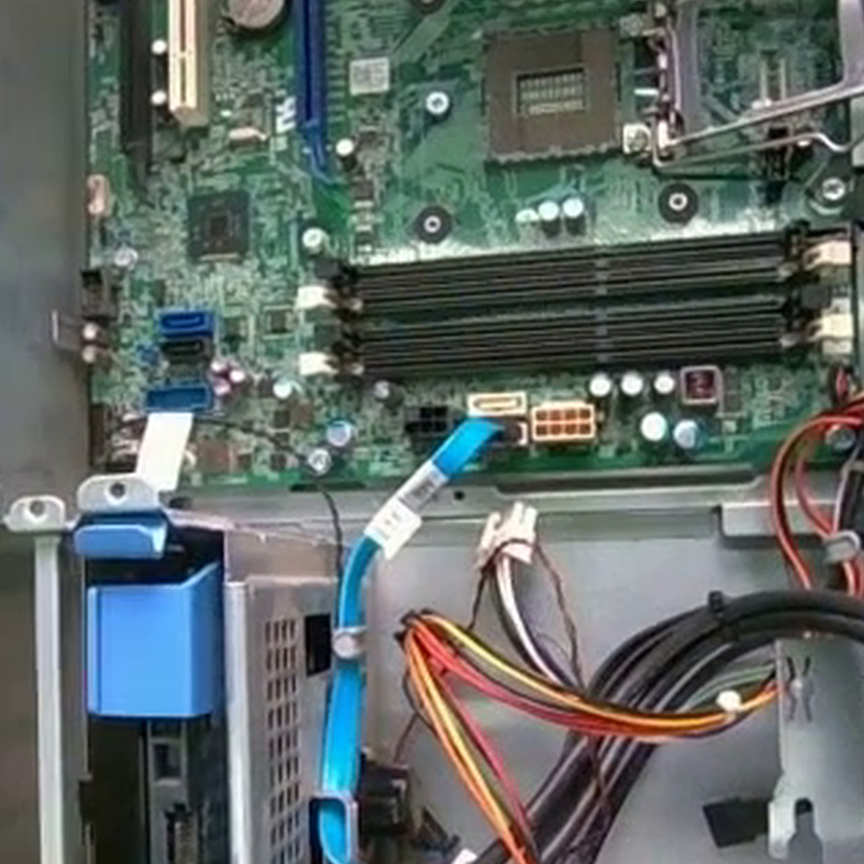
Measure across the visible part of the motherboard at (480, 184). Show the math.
Actual size ≈ 24.2 cm
Endpoints: (88, 184), (851, 184)
Size in the image = 851 − 88 = 763 px
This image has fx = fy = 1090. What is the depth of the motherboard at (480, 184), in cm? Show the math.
Depth = focal length × actual size ÷ size in the image = 1090 × 24.2 ÷ 763 = 34.6 cm
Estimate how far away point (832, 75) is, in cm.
31.6
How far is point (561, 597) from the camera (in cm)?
34.1
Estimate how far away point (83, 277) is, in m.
0.36
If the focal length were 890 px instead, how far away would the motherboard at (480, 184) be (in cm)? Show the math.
Depth = focal length × actual size ÷ size in the image = 890 × 24.2 ÷ 763 = 28.2 cm
